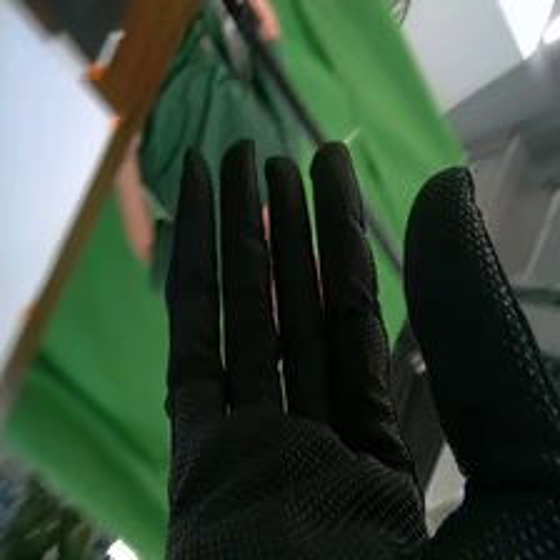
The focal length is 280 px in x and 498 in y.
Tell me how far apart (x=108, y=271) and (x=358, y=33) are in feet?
4.323

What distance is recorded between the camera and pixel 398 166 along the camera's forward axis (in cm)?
151.1

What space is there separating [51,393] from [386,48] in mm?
1776

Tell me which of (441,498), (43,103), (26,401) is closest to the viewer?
(43,103)

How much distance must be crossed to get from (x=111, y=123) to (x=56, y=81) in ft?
0.297

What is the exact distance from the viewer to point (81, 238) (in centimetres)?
33.3

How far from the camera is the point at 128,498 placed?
3.685 ft

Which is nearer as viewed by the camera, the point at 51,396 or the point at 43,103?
the point at 43,103

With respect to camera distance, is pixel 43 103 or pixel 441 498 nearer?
pixel 43 103

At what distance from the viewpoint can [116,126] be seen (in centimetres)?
31.0

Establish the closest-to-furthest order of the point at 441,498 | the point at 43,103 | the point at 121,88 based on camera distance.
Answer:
the point at 43,103, the point at 121,88, the point at 441,498

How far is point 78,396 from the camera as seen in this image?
1.107m

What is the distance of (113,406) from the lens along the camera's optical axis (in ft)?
3.667

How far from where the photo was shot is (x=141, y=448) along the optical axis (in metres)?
1.149

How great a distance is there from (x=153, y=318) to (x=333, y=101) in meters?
1.017

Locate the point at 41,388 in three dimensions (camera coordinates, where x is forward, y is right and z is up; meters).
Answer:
(1.075, -0.928, -0.240)

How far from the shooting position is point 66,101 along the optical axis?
0.226m

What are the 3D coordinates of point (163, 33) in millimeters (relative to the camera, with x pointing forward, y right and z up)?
(334, -142, 164)

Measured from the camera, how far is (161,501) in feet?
3.774

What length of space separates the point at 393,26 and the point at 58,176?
1643mm

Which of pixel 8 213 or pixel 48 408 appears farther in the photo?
pixel 48 408

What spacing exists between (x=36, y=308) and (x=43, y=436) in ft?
3.474

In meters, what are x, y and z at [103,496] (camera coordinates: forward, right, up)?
(1.106, -0.707, -0.486)
